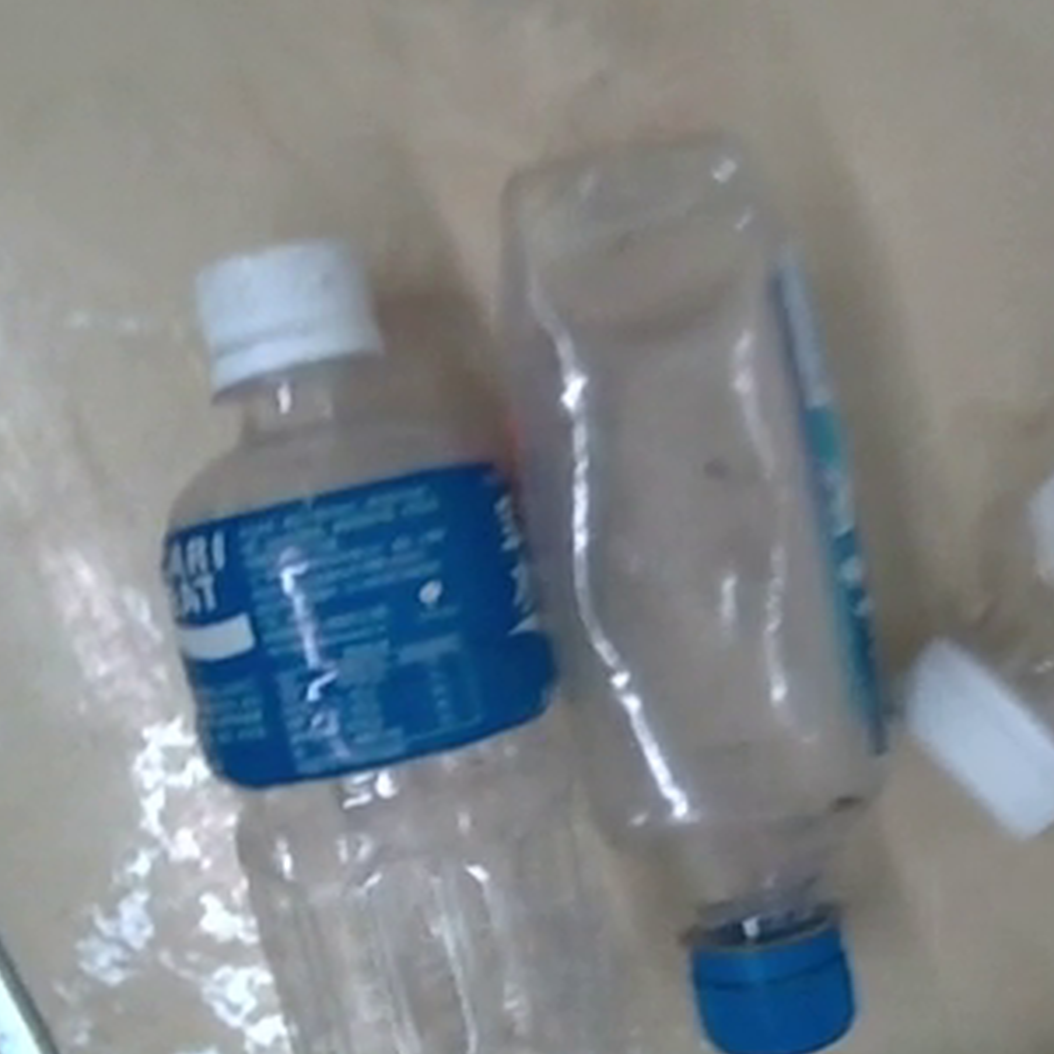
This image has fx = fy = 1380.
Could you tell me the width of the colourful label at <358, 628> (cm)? 6.0 centimeters
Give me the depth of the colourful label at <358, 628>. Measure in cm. 22.4 centimeters
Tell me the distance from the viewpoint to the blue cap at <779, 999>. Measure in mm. 249 millimeters
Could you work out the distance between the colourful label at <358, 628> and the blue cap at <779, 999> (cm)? 10.1 centimeters
